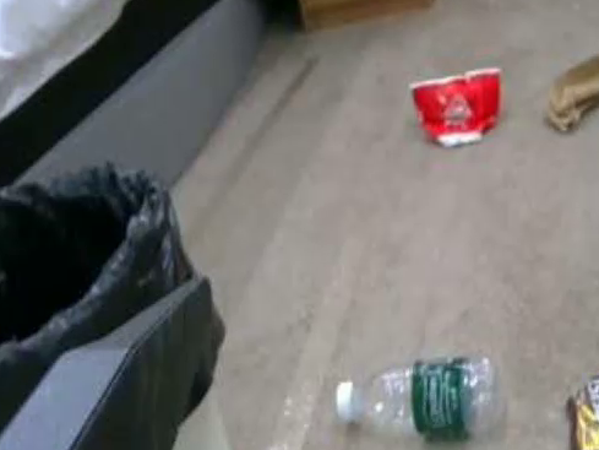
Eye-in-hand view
From this vantage point, how far off is the spot at pixel (165, 81) in cm?
=> Approx. 134 cm.
Is the spot at pixel (456, 68) or is the spot at pixel (458, 285) the farther one from the camera?
=> The spot at pixel (456, 68).
What's the range from the camera to the spot at pixel (366, 146) in cm?
=> Approx. 119 cm.
The spot at pixel (192, 101) vs the spot at pixel (473, 258), which is nearer the lens?
=> The spot at pixel (473, 258).
Guess how far the spot at pixel (129, 14) is from the lens. Measure in cm.
=> Approx. 128 cm.
Could you tell me how far apart the spot at pixel (458, 285) and the spot at pixel (192, 101) really are in cm?
=> Approx. 82 cm.
